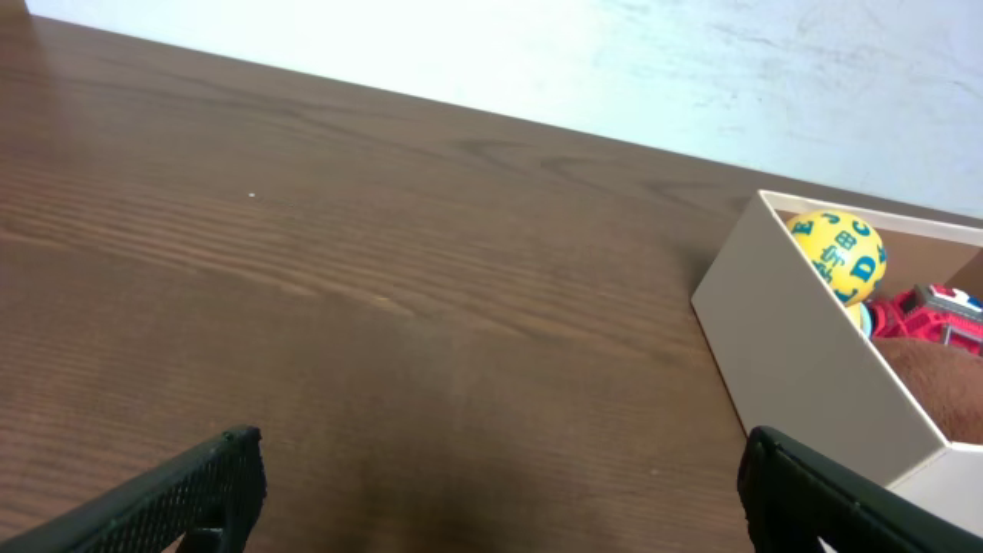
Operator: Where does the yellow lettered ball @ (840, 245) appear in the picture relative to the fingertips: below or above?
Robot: above
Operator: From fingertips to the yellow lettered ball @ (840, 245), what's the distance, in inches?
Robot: 11.0 inches
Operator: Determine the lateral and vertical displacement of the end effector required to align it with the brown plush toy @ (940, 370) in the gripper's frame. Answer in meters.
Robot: 0.225 meters right, then 0.080 meters down
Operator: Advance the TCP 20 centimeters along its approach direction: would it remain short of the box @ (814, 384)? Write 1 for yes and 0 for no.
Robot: 0
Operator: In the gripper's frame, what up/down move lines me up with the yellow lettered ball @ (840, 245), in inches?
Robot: 1.4 inches down
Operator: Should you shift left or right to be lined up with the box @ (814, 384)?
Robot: right
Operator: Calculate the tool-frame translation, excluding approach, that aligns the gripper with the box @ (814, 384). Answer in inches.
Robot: 6.3 inches right, then 3.4 inches down
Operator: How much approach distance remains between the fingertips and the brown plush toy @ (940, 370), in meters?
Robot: 0.133 meters
